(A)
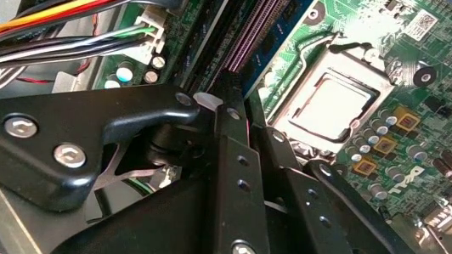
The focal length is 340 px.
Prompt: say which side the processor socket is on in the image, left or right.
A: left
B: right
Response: B

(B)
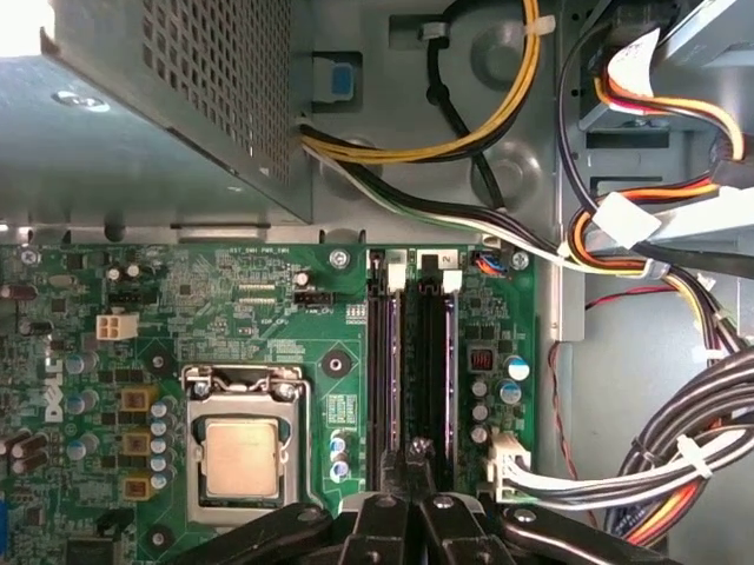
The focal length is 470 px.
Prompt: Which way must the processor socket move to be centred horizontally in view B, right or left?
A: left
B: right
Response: B

